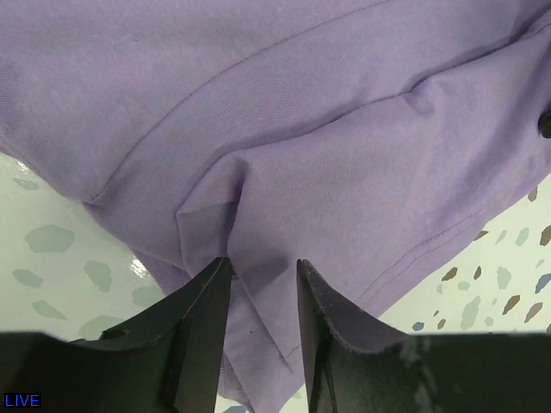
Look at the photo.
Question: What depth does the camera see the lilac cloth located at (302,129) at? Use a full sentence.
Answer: Measured from the camera, the lilac cloth located at (302,129) is 15.4 cm away.

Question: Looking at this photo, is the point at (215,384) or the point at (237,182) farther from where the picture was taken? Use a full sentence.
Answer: Out of the point at (215,384) and the point at (237,182), the one further from the camera is the point at (237,182).

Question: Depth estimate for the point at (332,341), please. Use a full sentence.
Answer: The point at (332,341) sits 6.5 cm from the camera.

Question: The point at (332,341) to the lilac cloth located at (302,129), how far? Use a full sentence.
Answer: The straight-line distance between the point at (332,341) and the lilac cloth located at (302,129) is 10.9 cm.

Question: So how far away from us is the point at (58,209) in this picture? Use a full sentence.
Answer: The depth at the point at (58,209) is 13.9 cm.

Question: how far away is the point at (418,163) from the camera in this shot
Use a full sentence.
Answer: The point at (418,163) lies at roughly 16.8 cm from the camera.

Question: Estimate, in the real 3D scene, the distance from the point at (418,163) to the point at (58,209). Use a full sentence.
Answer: The 3D distance between the point at (418,163) and the point at (58,209) comes to 16.6 cm.

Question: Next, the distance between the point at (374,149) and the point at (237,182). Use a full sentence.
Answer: The vector from the point at (374,149) to the point at (237,182) has a length of 6.3 cm.

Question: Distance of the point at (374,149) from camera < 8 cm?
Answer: No

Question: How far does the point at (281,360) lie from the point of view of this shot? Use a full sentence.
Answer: In this image, the depth of the point at (281,360) is roughly 17.2 cm.

